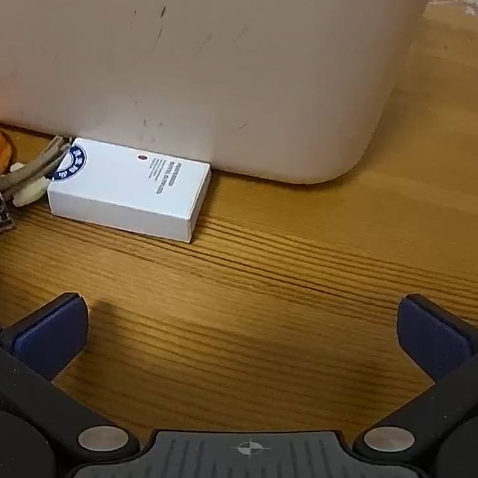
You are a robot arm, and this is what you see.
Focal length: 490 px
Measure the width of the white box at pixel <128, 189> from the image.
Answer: Around 33mm across.
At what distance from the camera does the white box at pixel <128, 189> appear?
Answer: I'd say 181mm.
